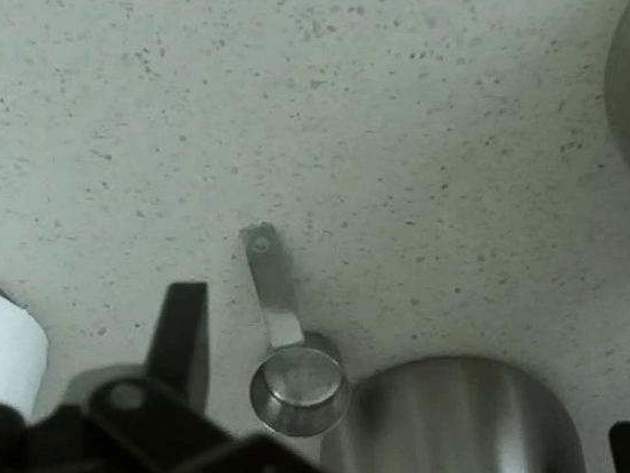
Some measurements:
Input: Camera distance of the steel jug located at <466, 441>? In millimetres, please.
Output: Maybe 456 mm.
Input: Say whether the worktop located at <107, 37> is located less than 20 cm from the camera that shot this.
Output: Nope
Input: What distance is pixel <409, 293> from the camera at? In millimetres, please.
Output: It's roughly 453 mm from the lens.
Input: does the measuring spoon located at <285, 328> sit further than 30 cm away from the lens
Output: Yep
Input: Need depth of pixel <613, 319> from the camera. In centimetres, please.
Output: 47.1 cm, roughly.
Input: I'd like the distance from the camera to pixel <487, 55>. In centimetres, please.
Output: I'd say 36.0 cm.
